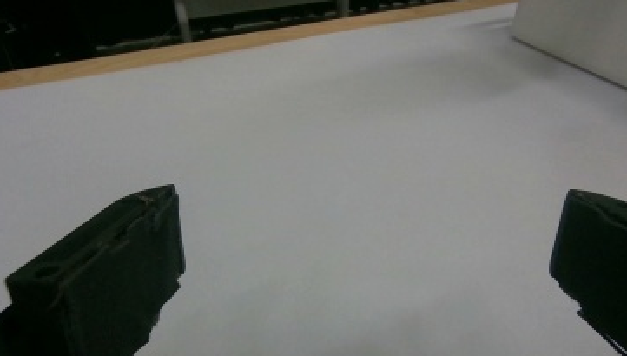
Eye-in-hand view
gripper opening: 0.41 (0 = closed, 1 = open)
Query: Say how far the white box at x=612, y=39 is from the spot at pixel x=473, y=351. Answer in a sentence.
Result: The direct distance between the white box at x=612, y=39 and the spot at pixel x=473, y=351 works out to 34.7 cm.
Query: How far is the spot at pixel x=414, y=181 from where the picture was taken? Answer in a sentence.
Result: The image puts the spot at pixel x=414, y=181 at a depth of 25.1 cm.
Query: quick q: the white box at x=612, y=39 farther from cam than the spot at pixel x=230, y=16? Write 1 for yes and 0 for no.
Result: 0
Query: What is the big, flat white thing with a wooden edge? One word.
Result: Table.
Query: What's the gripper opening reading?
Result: It reads 0.41.
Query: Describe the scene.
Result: Two dark gripper fingers reach in from the lower left and lower right over a mostly bare white surface with a light wooden edge. Part of a pale, boxy object shows in the top right corner. Beyond the far edge, the background is dark.
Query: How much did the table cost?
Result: The photo can't show what the table cost.
